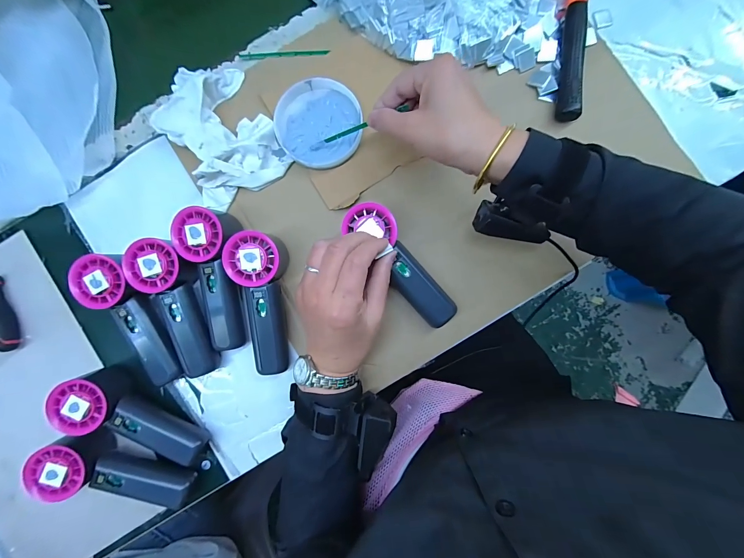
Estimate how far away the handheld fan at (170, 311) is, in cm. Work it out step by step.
Opposite edges: (138, 240), (206, 374)
Physical size ≈ 16.6 cm
Apparent size = √((206 - 138)² + (374 - 240)²) = 150 px
Focal length ≈ 310 px
Depth = focal length × physical size / apparent size = 310 × 16.6 / 150 = 34.3 cm
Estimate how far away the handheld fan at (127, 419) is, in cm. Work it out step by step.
Opposite edges: (47, 395), (209, 437)
Physical size ≈ 18.9 cm
Apparent size = √((209 - 47)² + (437 - 395)²) = 167 px
Depth = focal length × physical size / apparent size = 310 × 18.9 / 167 = 35.1 cm
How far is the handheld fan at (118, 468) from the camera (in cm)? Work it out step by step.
Opposite edges: (23, 465), (196, 472)
Physical size ≈ 19.3 cm
Apparent size = √((196 - 23)² + (472 - 465)²) = 173 px
Depth = focal length × physical size / apparent size = 310 × 19.3 / 173 = 34.6 cm
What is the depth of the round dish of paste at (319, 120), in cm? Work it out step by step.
Opposite edges: (318, 77), (318, 169)
Physical size ≈ 10.9 cm
Apparent size = 169 - 77 = 92 px
Depth = focal length × physical size / apparent size = 310 × 10.9 / 92 = 36.7 cm
